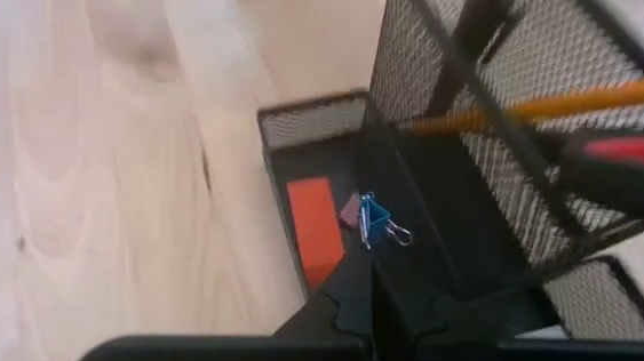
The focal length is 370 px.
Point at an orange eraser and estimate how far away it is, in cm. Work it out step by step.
Location: (312, 226)
Opposite edges: (295, 236), (340, 227)
Apparent size = √((340 - 295)² + (236 - 227)²) = 46 px
Real size ≈ 2.1 cm
Distance from the camera = focal length × real size / apparent size = 370 × 2.1 / 46 = 16.9 cm
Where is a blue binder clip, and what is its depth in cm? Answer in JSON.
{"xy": [379, 221], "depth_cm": 17.1}
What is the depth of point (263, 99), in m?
0.215
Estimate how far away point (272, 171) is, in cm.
17.9
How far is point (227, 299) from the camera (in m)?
0.164
